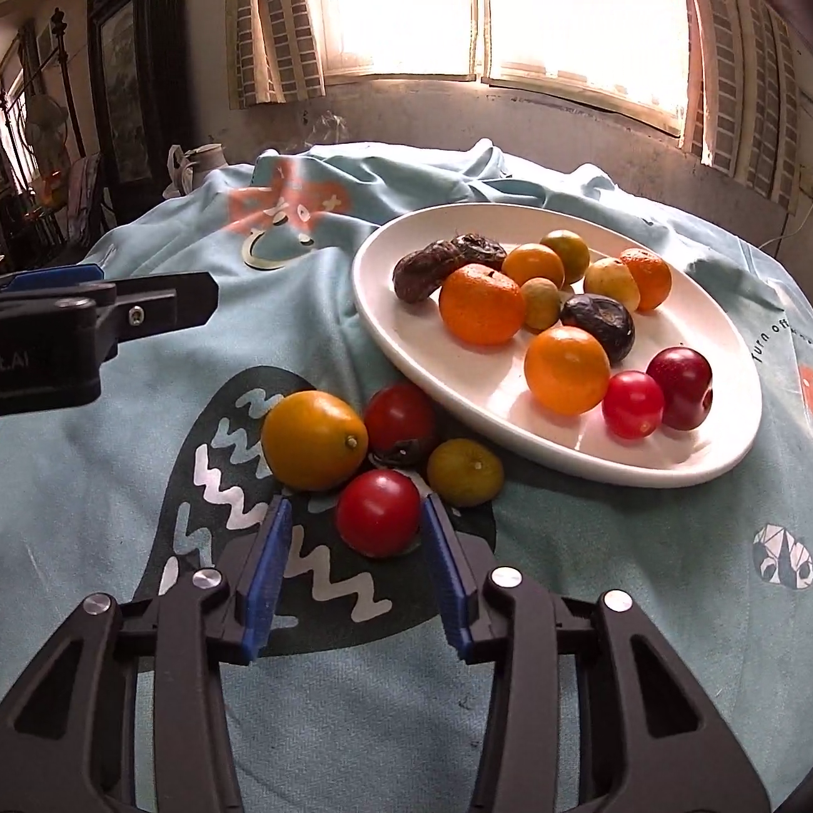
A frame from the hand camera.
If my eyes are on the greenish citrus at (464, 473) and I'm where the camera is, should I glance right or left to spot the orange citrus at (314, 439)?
left
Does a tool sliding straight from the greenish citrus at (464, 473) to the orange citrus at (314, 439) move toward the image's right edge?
no
